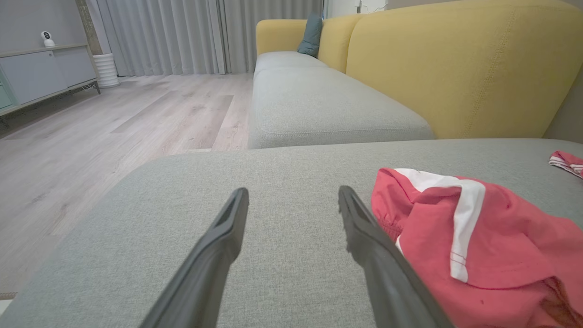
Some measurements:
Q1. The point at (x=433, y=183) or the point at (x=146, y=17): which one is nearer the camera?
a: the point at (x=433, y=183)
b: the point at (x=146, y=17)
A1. a

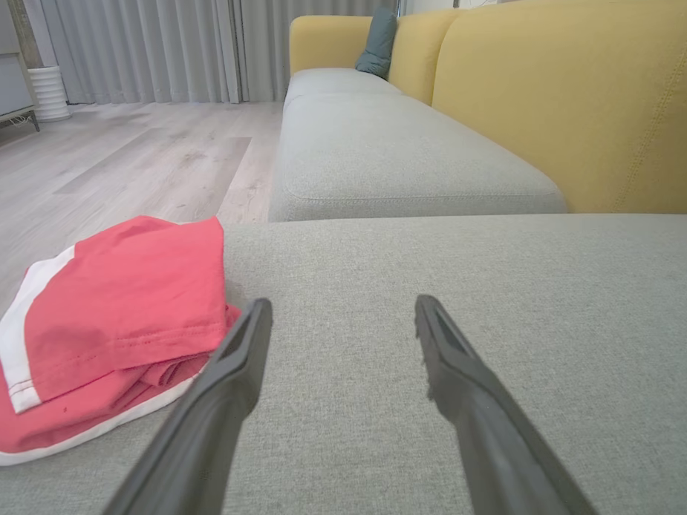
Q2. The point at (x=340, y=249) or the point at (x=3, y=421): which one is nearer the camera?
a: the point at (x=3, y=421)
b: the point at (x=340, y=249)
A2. a

